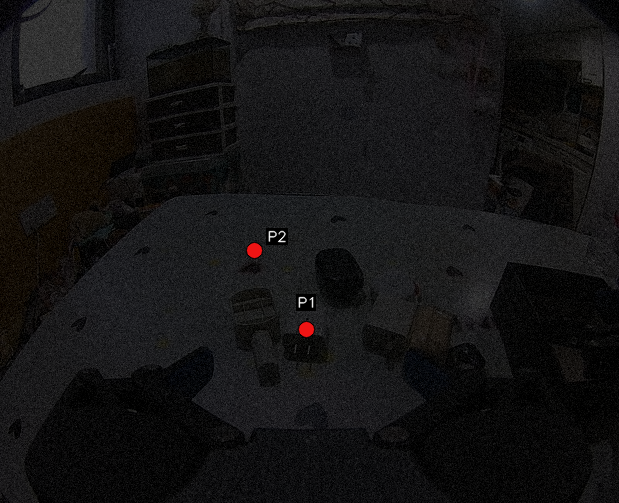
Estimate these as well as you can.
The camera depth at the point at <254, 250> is 43cm.
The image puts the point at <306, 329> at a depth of 27cm.
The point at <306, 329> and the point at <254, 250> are 20cm apart.
